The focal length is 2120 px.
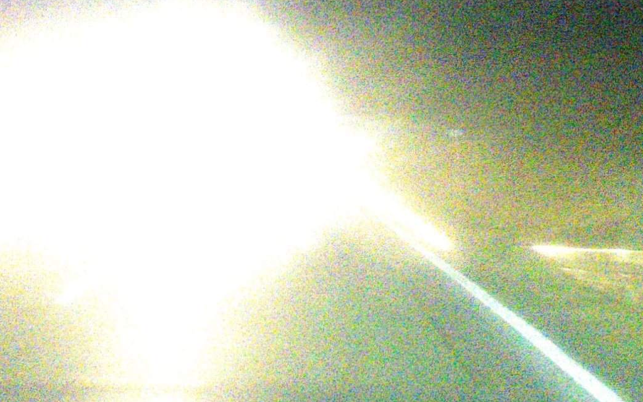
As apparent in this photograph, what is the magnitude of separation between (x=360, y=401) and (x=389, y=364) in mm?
1328

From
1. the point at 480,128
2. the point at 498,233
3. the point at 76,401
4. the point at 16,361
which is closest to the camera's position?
the point at 76,401

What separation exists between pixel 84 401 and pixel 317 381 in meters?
1.65

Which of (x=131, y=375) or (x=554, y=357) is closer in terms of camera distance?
(x=131, y=375)

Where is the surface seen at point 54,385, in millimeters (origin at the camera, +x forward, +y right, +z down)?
(11921, -1501, 1031)

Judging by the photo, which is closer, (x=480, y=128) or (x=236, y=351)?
(x=236, y=351)

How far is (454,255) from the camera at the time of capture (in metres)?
22.9

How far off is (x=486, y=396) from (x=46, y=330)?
4.08 meters

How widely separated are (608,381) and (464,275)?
28.1 ft

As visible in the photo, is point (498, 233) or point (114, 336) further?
point (498, 233)

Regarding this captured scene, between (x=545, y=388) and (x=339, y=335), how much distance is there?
2.79 metres

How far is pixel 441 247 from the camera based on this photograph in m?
24.6

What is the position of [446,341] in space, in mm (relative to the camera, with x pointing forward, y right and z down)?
(14226, 838, 940)

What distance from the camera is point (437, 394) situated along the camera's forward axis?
1182 cm

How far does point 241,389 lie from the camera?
11734 millimetres

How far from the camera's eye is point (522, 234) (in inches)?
1003

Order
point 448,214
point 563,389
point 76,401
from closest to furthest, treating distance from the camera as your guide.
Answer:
1. point 76,401
2. point 563,389
3. point 448,214

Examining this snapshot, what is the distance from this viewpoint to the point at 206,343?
46.2ft

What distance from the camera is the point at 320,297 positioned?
17310 millimetres

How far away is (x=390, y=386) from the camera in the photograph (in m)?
12.0

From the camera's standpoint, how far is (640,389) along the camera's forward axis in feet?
39.5

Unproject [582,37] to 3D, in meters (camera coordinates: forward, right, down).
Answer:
(45.01, 5.55, -3.44)

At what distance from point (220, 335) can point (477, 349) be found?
184 centimetres
